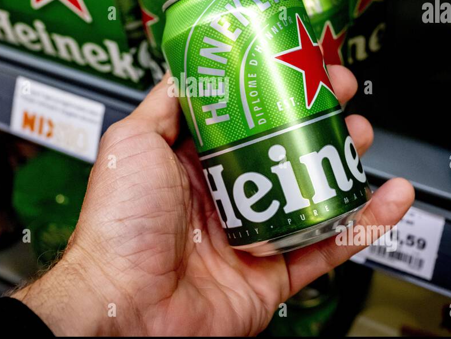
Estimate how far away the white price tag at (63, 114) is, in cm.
39.8
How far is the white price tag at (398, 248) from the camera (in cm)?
32.1
